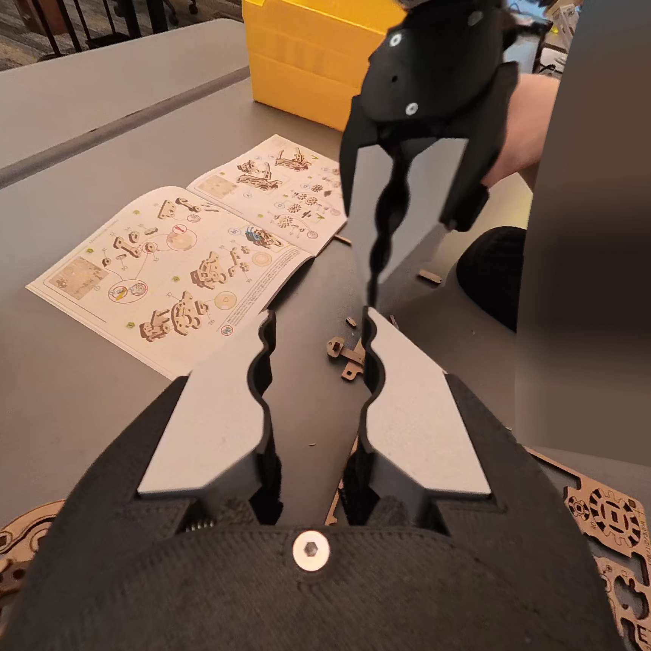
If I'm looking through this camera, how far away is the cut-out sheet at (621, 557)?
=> about 17.1 cm
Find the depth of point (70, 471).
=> about 14.8 cm
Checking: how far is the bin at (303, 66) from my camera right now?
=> about 36.7 cm
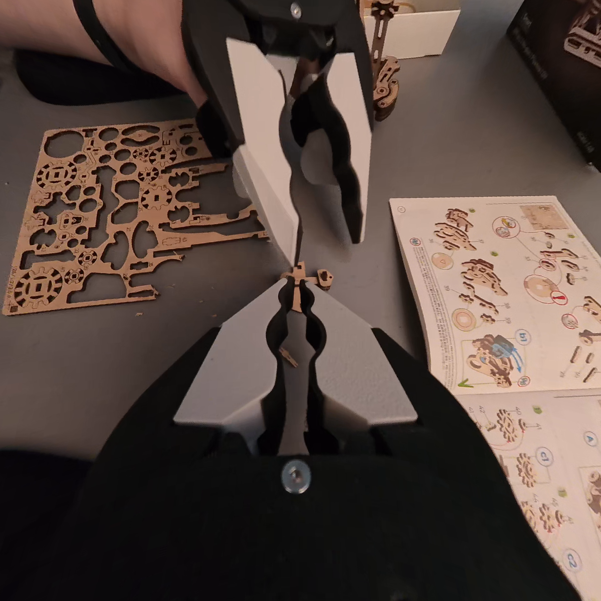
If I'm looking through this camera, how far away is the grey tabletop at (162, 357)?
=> about 16.2 cm
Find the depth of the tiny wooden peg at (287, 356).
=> about 16.2 cm
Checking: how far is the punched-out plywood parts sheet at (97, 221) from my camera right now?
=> about 19.1 cm
